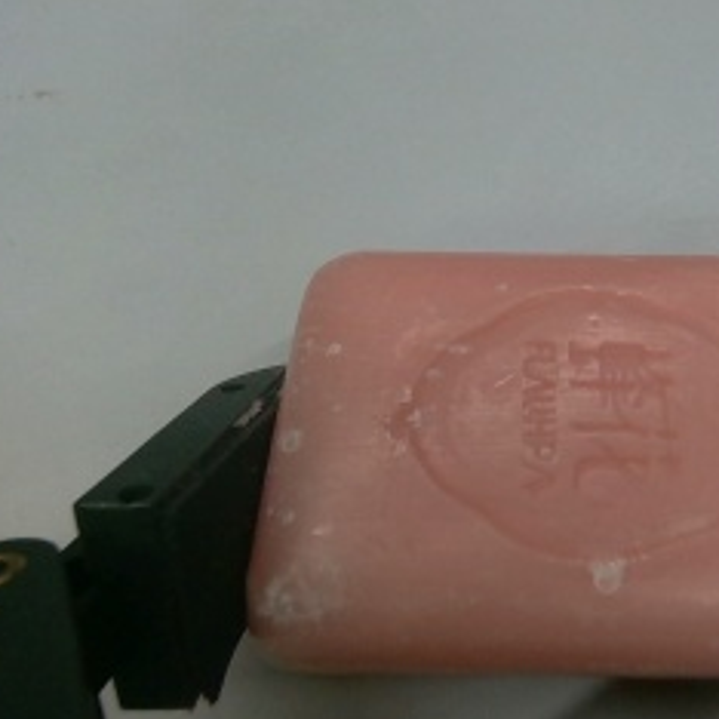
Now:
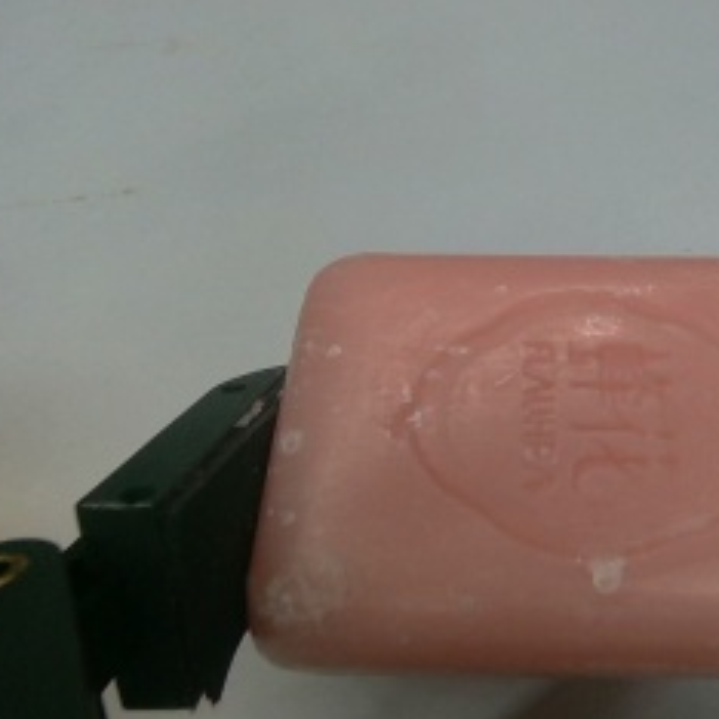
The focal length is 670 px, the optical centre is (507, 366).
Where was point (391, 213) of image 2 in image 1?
[383, 137]
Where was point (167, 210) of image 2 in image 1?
[85, 122]
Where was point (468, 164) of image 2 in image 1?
[486, 77]
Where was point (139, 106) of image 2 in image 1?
out of view
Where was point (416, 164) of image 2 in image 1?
[417, 75]
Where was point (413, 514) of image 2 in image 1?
moved
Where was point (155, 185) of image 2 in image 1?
[71, 89]
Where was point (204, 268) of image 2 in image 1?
[129, 202]
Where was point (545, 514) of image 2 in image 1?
moved
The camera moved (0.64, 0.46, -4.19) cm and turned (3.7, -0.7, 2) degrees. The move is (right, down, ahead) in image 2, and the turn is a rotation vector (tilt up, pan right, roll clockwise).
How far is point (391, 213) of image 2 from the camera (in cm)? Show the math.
Match in image 1: (383, 137)
Lens distortion: small
Corrected for the turn = (383, 137) rotated by (-3.7, 0.7, -2) degrees = (387, 189)
Disparity in y = 189 - 213 = -24 px
Pixels from centre = 189 - 366 = -177 px
Depth = (focal length · move down - pixels from centre · move ahead) / disparity = (670 · 0.46 - (-177) · (-4.19)) / (-24) = (308.2 - 741.63) / (-24) = -433.43 / (-24) = 18.1 cm
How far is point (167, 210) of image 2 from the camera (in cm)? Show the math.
Match in image 1: (85, 122)
Lens distortion: small
Corrected for the turn = (85, 122) rotated by (-3.7, 0.7, -2) degrees = (97, 186)
Disparity in x = 97 - 167 = -70 px
Pixels from centre = 97 - 507 = -410 px
Depth = (focal length · move right - pixels from centre · move ahead) / disparity = (670 · 0.64 - (-410) · (-4.19)) / (-70) = (428.8 - 1717.9) / (-70) = -1289.1 / (-70) = 18.4 cm
